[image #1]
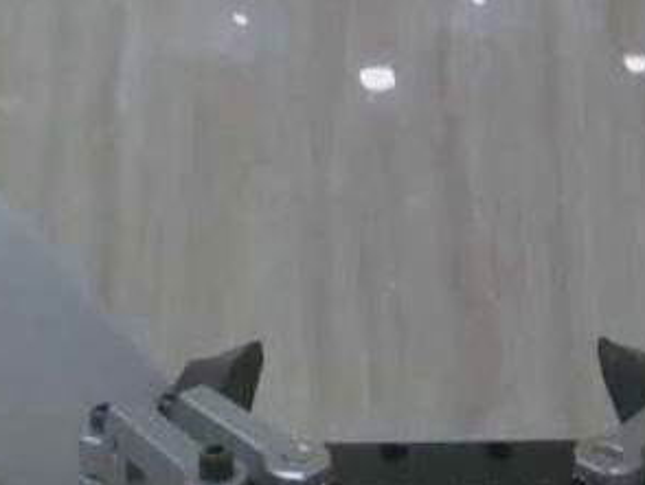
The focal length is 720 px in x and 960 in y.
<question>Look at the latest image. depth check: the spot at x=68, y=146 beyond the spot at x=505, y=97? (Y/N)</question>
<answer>Y</answer>
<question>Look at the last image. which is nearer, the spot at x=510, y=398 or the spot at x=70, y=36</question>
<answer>spot at x=510, y=398</answer>
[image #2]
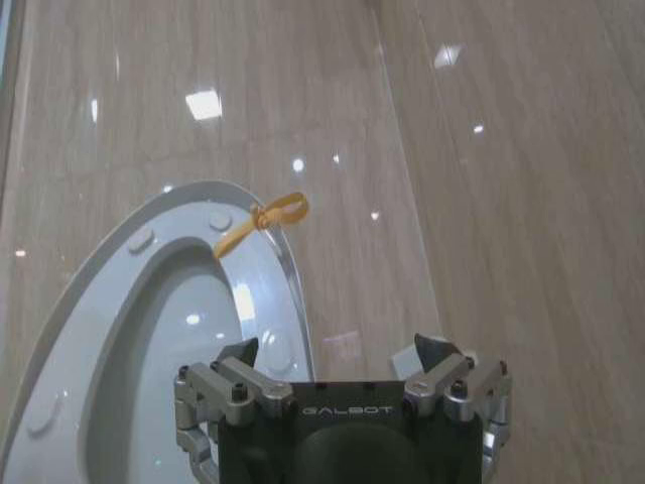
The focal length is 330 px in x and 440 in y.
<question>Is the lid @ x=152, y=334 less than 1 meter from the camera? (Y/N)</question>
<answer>Y</answer>
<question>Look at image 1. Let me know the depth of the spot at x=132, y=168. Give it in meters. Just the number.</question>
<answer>0.801</answer>
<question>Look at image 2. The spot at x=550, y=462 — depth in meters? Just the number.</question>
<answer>0.368</answer>
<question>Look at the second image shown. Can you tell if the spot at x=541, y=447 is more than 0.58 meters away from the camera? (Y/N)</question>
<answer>N</answer>
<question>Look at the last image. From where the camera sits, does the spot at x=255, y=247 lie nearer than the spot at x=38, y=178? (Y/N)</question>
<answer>Y</answer>
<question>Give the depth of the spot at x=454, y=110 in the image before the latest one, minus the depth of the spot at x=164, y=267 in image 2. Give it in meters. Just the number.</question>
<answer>0.185</answer>
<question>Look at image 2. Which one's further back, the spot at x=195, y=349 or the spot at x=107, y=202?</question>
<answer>spot at x=107, y=202</answer>
